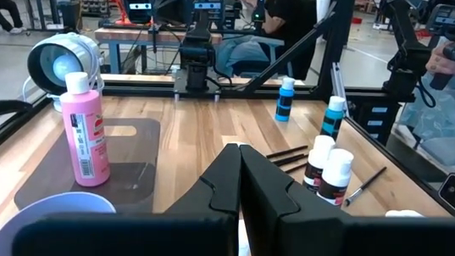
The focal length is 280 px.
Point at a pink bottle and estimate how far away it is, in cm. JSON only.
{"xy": [80, 99], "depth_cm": 35.4}
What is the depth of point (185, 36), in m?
0.703
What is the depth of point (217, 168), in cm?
8.2
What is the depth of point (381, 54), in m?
4.442
